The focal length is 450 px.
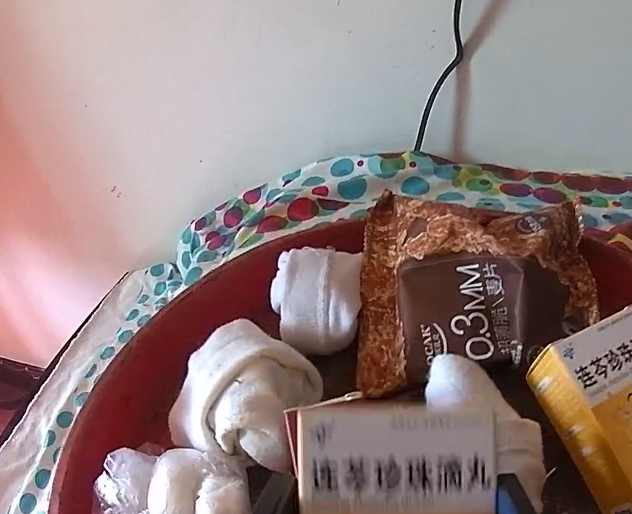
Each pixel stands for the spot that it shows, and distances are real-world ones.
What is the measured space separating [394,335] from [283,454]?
0.268 feet

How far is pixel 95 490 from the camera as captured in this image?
6.09 inches

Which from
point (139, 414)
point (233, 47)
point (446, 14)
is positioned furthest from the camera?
point (233, 47)

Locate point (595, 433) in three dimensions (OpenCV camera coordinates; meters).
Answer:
(0.094, 0.057, 0.121)

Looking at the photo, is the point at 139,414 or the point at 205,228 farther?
the point at 205,228

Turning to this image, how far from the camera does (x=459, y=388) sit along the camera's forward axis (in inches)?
6.01

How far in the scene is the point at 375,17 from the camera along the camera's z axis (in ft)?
1.261

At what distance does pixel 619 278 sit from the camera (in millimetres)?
211

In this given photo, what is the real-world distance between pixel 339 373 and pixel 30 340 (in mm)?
1207

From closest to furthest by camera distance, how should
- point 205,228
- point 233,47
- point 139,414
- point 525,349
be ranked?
point 525,349 < point 139,414 < point 233,47 < point 205,228

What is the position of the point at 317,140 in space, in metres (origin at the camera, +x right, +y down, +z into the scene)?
(-0.001, -0.127, 0.480)

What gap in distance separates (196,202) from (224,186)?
56 millimetres

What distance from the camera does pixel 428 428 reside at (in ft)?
0.320

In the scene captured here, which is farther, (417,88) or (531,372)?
(417,88)

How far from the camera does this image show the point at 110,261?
2.391ft

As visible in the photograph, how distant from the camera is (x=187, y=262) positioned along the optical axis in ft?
1.801

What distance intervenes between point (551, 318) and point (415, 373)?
68 mm

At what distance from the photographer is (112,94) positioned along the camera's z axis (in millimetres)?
535

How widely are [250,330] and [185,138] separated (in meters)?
0.399

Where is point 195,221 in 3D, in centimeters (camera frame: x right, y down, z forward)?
(-14.7, -4.7, 53.7)

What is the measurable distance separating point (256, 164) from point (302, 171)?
69mm

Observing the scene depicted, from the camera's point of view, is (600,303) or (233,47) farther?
(233,47)

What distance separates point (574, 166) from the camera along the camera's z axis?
0.383 m
